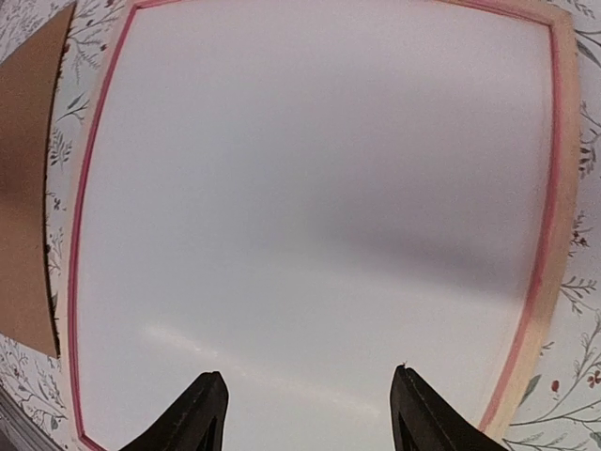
**Question:** Under 10 centimeters from the camera, the spot at x=159, y=191? Format: JSON
**Answer:** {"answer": false}

**Question:** I want to know how far the white sheet at x=310, y=188 is from the camera. (Unit: centimeters) Format: JSON
**Answer:** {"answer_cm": 18}

**Question:** So how far away from us is the spot at x=300, y=69 in this picture? (Unit: centimeters) Format: JSON
**Answer:** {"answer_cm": 18}

**Question:** Now determine: the spot at x=497, y=274 or the spot at x=242, y=227, which is farther from the camera? Format: JSON
**Answer:** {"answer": "spot at x=242, y=227"}

**Question:** At what distance from the camera does the spot at x=439, y=191 appear? (Unit: centimeters) Format: JSON
**Answer:** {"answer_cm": 16}

